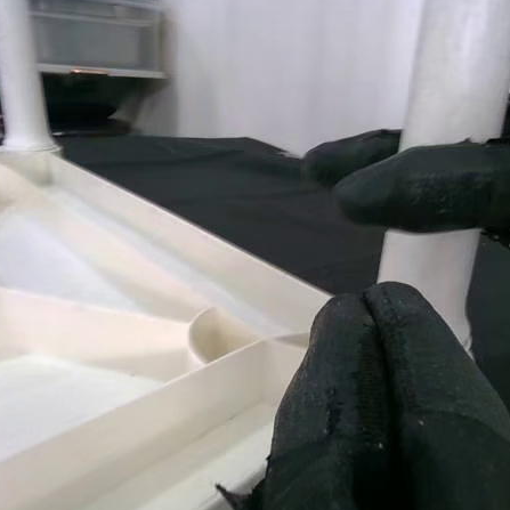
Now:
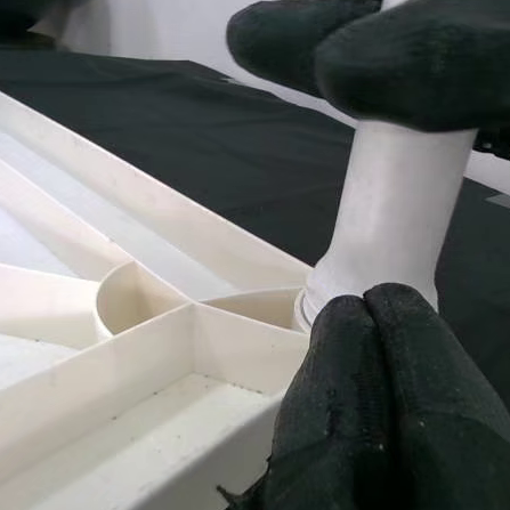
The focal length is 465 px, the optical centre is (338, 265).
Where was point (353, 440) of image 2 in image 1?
on the gripper
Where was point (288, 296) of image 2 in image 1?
hidden
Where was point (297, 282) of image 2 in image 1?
hidden
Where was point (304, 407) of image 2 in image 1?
on the gripper
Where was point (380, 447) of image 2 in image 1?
on the gripper
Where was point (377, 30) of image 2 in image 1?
moved
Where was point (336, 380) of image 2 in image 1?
on the gripper
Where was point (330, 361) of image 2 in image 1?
on the gripper
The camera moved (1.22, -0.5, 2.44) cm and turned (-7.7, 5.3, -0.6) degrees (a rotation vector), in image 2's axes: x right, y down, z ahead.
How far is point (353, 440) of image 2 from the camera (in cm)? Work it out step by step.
In image 1: it moves with the camera, so can't triangulate
Depth ≈ 5.7 cm
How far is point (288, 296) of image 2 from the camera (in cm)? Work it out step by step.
In image 1: hidden, so can't triangulate
Depth ≈ 17.1 cm
